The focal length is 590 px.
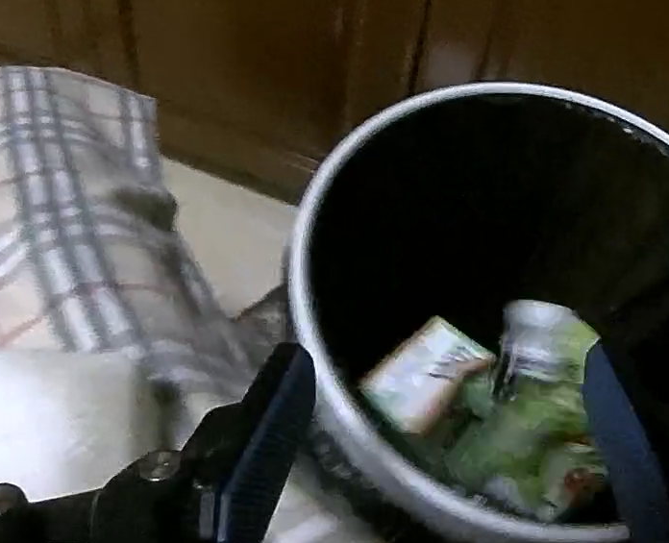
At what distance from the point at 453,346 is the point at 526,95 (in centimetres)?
11.8

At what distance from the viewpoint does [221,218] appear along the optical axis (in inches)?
33.64

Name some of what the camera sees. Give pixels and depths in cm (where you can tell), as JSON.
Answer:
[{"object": "bin", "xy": [319, 262], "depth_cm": 21.5}, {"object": "green wrappers", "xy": [521, 416]}]

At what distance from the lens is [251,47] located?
64.2 centimetres

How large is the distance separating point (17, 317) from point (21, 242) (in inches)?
1.27

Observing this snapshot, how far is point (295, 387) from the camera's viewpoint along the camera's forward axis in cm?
11.4

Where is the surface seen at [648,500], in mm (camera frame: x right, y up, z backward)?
(45, -36, -76)

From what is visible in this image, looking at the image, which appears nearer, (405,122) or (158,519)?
(158,519)

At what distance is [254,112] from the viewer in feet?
2.380

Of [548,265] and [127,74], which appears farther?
[127,74]

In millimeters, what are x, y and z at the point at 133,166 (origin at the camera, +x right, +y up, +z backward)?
(-111, 53, -307)

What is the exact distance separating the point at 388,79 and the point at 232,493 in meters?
0.576

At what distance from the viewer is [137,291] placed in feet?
0.693

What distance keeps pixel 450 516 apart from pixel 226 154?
0.718 metres

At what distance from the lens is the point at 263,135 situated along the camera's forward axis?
74.9cm

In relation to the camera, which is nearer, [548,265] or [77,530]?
[77,530]

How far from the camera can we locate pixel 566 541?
0.495 feet

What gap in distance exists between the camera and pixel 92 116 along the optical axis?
0.308 meters
